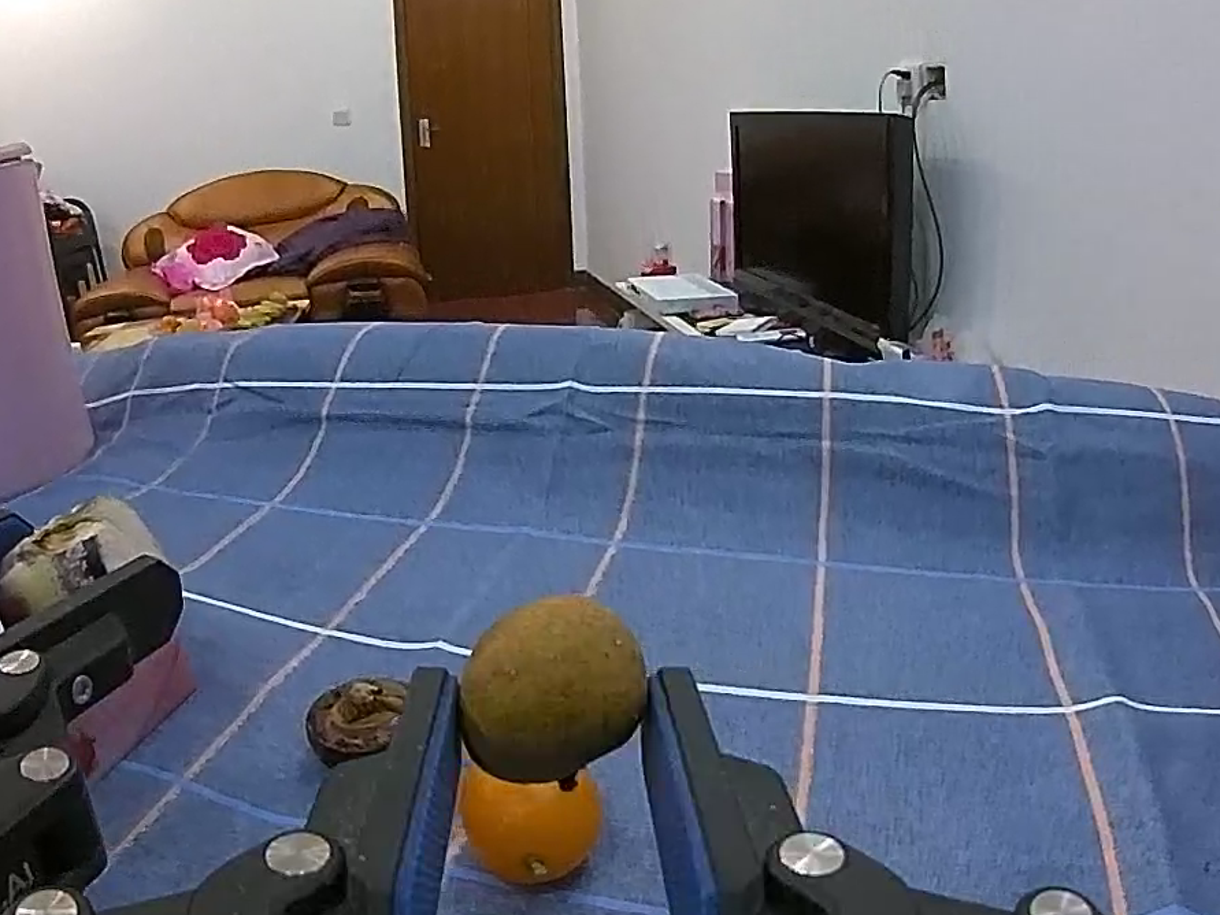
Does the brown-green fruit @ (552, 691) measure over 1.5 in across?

No

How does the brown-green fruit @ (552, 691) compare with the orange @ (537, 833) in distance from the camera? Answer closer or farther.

closer

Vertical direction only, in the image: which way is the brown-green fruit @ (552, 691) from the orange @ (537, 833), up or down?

up

